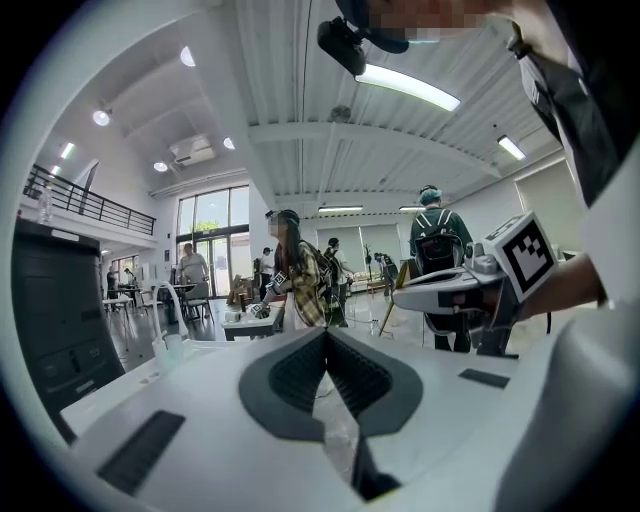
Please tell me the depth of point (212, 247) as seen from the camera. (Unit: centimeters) Approximately 488.0cm.
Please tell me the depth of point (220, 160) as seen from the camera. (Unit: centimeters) Approximately 434.6cm.
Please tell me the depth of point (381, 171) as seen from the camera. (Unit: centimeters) Approximately 284.2cm.
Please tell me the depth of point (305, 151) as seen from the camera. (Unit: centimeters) Approximately 207.5cm.
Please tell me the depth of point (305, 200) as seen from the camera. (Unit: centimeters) Approximately 345.4cm.
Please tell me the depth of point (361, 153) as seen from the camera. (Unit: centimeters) Approximately 225.4cm.
